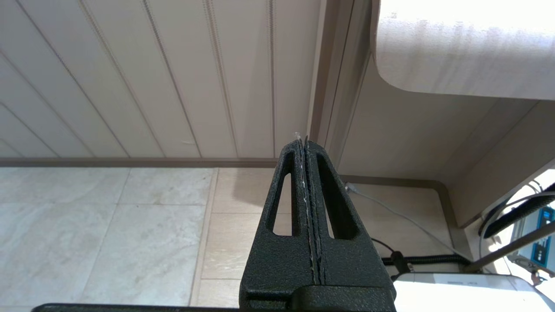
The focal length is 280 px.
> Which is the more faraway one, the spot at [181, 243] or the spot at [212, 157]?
The spot at [212, 157]
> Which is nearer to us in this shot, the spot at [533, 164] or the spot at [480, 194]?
The spot at [533, 164]
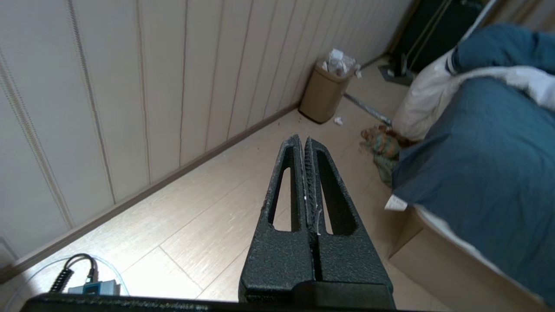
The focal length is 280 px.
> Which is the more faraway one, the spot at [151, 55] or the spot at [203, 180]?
The spot at [203, 180]
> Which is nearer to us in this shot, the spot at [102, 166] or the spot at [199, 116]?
The spot at [102, 166]
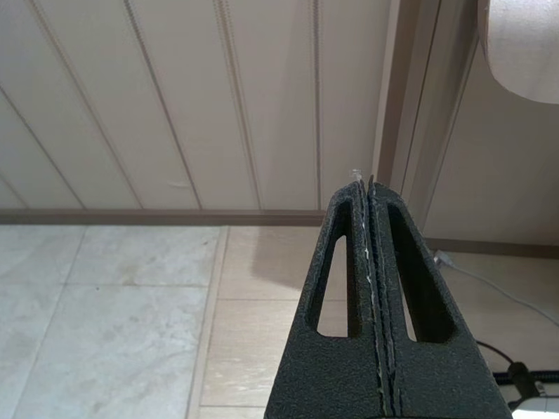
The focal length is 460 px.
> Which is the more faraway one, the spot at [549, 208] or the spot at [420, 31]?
The spot at [549, 208]
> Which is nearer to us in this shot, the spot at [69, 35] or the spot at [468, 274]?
The spot at [69, 35]
